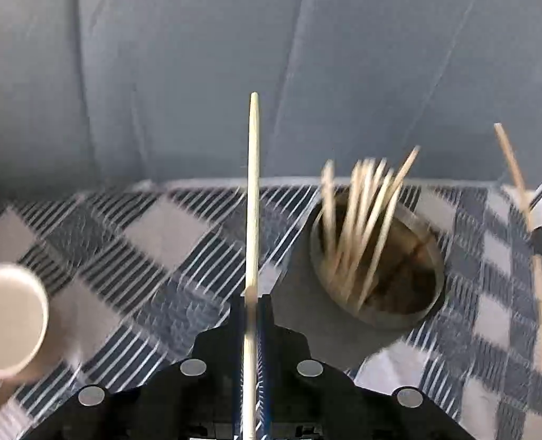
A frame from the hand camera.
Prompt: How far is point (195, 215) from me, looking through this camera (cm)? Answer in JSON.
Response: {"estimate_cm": 38.6}

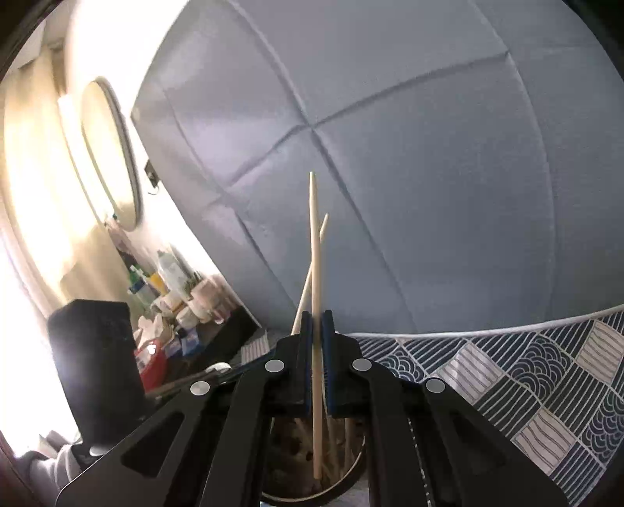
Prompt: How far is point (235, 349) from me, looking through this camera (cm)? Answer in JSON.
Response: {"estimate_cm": 53.0}

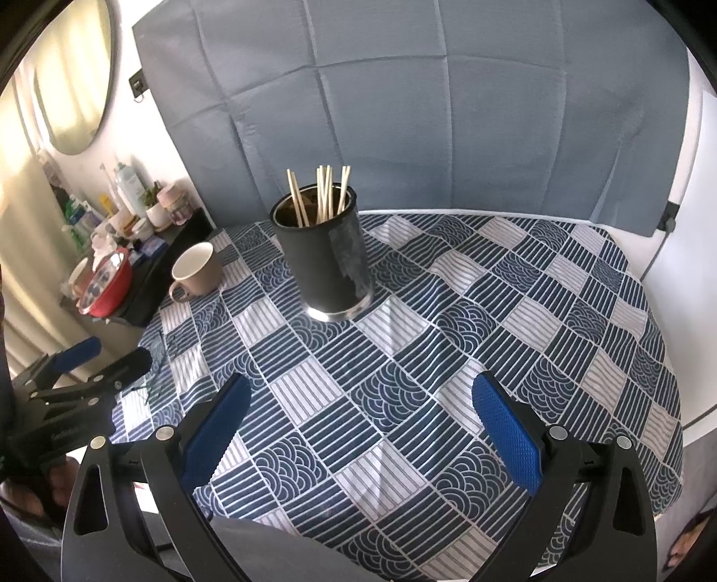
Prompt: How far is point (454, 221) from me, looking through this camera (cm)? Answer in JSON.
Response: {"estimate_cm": 50.0}

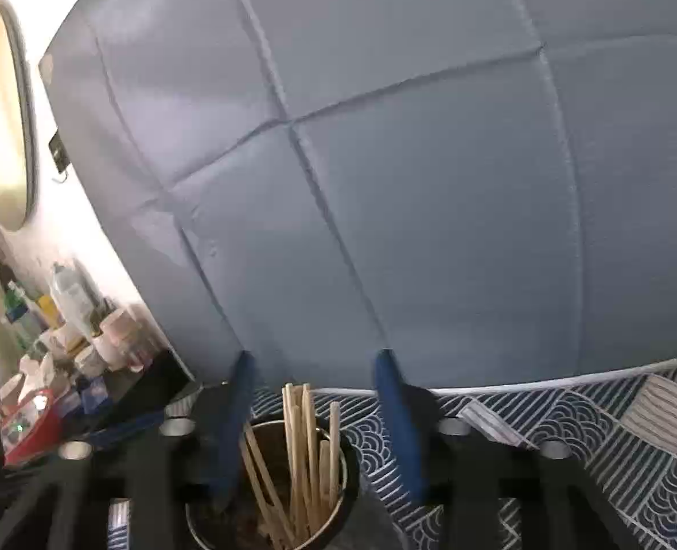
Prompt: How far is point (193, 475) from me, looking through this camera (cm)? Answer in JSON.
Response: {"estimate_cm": 6.6}

